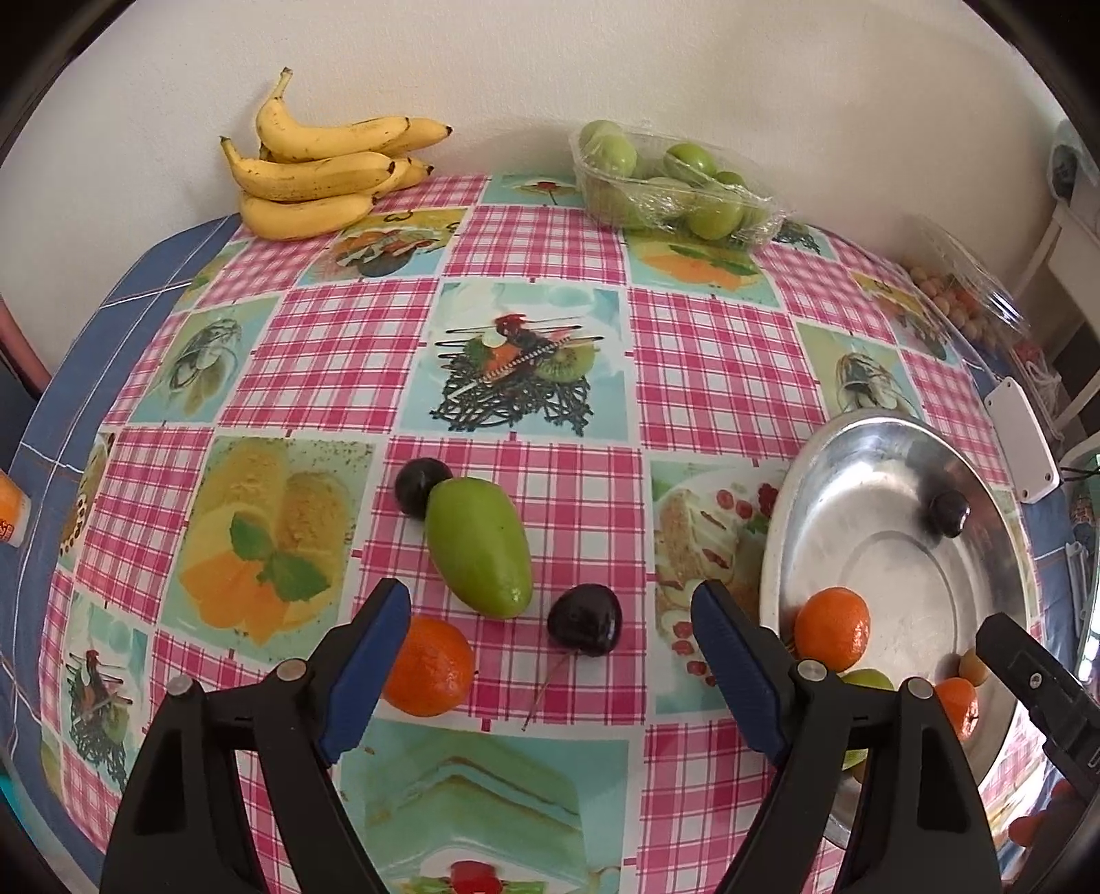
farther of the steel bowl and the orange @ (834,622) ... The steel bowl
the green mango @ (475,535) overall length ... 2 inches
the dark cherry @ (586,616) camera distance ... 6 inches
